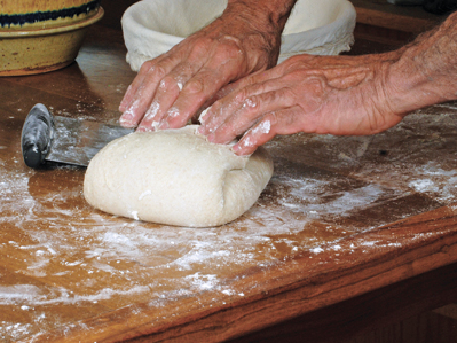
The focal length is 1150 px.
The cloth liner in basket at pixel column 209, row 4 or the bench scraper at pixel column 64, row 138, farther from camera?
=> The cloth liner in basket.
